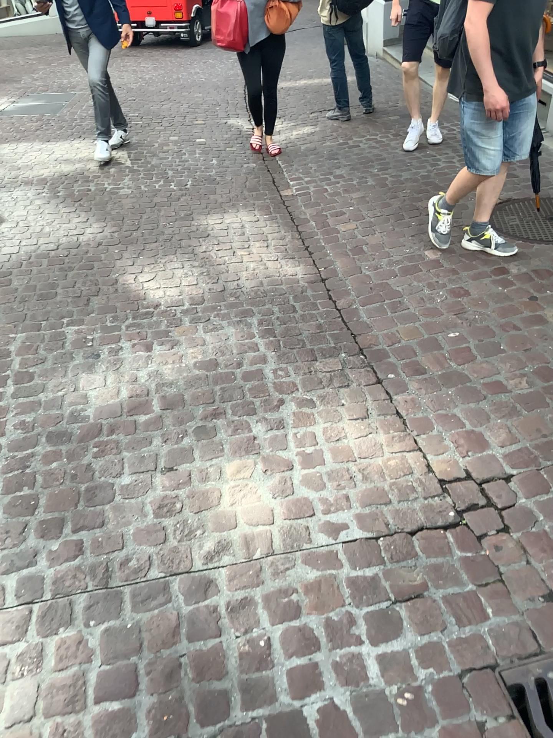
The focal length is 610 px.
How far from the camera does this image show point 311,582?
164 centimetres

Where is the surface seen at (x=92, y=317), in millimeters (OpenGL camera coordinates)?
(-850, 204, -2846)

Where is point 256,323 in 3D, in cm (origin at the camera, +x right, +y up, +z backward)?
(-9, 17, -278)

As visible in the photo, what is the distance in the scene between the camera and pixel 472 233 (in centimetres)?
328

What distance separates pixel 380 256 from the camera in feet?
10.7

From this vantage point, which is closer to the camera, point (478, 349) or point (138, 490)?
point (138, 490)

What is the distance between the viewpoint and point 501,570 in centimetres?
165

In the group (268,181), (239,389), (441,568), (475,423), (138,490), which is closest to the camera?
(441,568)

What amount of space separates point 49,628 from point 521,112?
273 centimetres

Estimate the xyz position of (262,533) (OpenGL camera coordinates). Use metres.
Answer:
(-0.04, -0.50, -1.78)

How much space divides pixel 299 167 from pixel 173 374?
2778 millimetres

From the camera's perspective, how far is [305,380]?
240 centimetres

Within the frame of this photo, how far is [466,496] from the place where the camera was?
1.87 m

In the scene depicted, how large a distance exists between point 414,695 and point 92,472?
3.83 ft

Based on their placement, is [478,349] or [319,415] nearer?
[319,415]

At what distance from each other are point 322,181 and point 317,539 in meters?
3.16

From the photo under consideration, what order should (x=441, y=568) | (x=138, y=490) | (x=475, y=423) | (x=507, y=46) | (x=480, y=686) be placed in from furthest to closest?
(x=507, y=46) > (x=475, y=423) > (x=138, y=490) > (x=441, y=568) > (x=480, y=686)

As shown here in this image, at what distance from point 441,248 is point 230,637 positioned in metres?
2.35

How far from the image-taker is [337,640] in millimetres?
1501

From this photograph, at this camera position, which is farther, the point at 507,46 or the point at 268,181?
the point at 268,181

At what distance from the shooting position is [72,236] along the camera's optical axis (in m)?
3.65

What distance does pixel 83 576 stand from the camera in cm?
167

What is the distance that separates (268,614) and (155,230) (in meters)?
2.66
